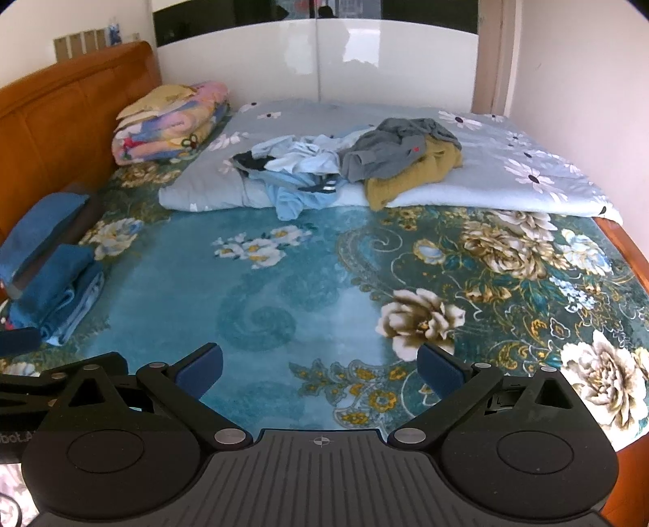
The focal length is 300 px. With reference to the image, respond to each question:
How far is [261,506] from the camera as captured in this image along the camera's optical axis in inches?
1.50

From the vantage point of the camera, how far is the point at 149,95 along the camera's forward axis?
1074mm

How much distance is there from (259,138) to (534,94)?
9.375 ft

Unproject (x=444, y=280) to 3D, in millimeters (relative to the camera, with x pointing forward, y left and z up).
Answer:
(567, -244, -8)

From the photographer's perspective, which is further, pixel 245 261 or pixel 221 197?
pixel 221 197

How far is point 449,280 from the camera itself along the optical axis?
0.566m

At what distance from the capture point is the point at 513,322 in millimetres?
475

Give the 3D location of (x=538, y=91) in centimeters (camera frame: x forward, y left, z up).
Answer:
(195.5, -211.0, 180.4)

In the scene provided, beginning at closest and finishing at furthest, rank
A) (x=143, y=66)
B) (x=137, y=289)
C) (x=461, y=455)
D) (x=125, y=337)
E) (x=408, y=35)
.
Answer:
(x=461, y=455)
(x=125, y=337)
(x=137, y=289)
(x=143, y=66)
(x=408, y=35)

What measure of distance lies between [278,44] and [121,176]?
48.75 inches

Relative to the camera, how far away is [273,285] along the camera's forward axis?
23.16 inches

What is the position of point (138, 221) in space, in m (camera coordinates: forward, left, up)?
(0.804, 0.565, 0.170)

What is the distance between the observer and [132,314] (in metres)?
0.541

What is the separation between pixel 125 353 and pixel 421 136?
0.860m

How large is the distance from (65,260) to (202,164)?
542mm

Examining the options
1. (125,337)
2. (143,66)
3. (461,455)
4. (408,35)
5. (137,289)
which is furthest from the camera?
(408,35)

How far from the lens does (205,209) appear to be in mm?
786

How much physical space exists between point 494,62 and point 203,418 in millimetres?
3906

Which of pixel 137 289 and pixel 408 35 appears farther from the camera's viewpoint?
pixel 408 35

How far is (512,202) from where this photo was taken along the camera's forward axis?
0.729m

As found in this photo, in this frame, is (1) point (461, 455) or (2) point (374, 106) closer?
(1) point (461, 455)

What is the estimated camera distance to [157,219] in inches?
31.43

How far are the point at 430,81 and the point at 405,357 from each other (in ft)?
6.159
